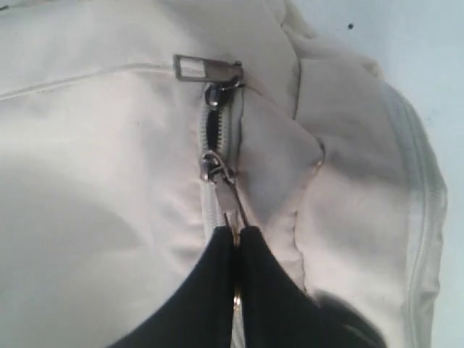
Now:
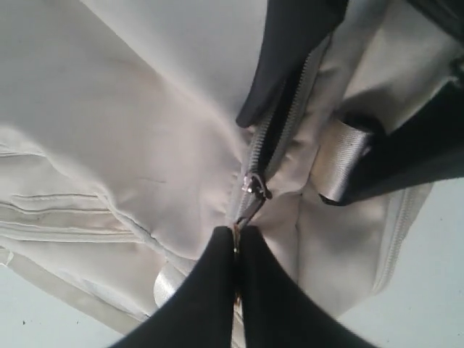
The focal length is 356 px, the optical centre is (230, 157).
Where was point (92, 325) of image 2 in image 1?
out of view
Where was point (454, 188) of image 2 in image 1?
[444, 254]
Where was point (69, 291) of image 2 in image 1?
out of view
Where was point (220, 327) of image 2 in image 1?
on the gripper
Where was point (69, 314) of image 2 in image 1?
out of view
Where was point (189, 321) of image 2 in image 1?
on the gripper
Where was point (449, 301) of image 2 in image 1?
out of view
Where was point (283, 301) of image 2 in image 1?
on the gripper
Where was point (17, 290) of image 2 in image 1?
out of view
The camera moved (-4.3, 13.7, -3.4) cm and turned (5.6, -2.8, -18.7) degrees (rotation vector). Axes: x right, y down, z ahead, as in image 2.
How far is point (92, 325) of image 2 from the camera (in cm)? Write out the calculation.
Same point in image 1: out of view, so can't triangulate
Estimated depth ≈ 40.3 cm
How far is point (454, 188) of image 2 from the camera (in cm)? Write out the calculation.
Same point in image 1: (444, 254)
Lens distortion: small
Without the rotation = (444, 254) rotated by (-5.6, 2.8, 18.7) degrees = (426, 368)
Shift in y = 368 - 188 = 180 px
Pixels from centre = 368 - 157 = 211 px
Depth = (focal length × move down - pixels from centre × move ahead) / shift = (356 × 13.7 - 211 × (-3.4)) / 180 = (4877.2 - (-717.4)) / 180 = 5594.6 / 180 = 31.1 cm
